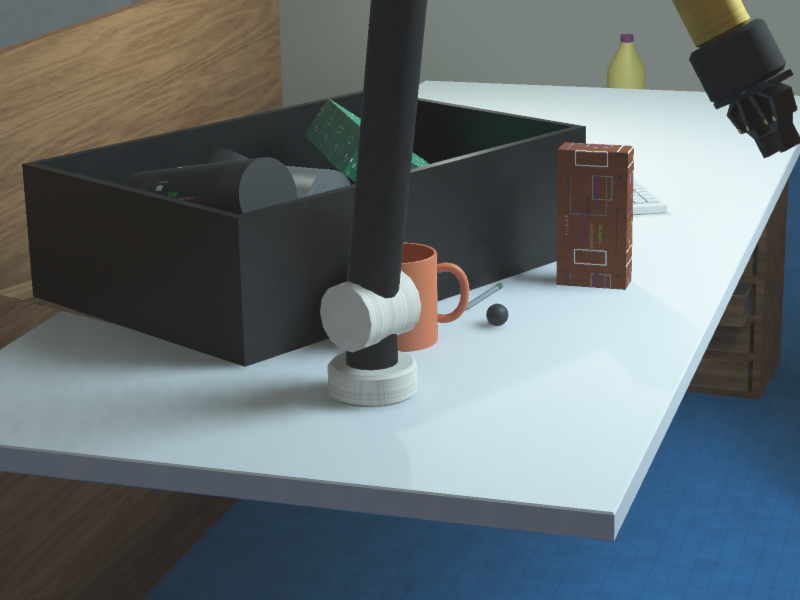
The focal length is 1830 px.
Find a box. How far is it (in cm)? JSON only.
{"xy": [594, 215], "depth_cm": 225.1}
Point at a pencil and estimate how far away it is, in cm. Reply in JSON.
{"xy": [484, 296], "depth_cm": 223.7}
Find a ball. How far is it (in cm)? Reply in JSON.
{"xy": [497, 314], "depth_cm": 212.8}
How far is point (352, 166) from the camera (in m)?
2.266
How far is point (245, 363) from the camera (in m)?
2.020
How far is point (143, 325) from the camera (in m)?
2.136
